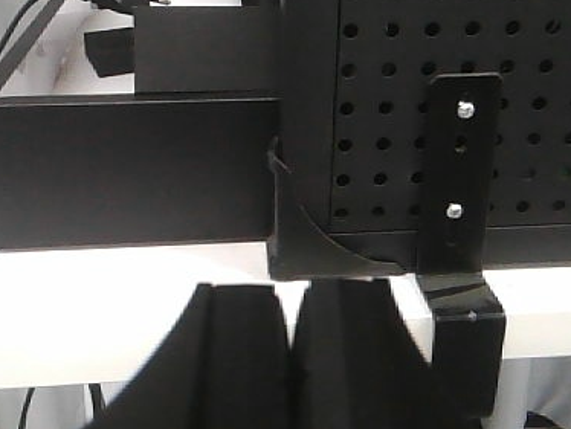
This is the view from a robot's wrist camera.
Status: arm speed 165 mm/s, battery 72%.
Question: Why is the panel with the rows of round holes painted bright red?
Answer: The panel with the round holes is black, not red.

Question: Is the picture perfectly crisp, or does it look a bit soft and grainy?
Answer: It looks a bit soft and grainy, with the white areas very bright.

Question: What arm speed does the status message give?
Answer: The status message gives an arm speed of 165 mm/s.

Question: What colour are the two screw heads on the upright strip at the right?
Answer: Silver

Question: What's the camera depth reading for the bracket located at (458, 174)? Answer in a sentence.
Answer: The bracket located at (458, 174) appears at a camera distance of 312 mm.

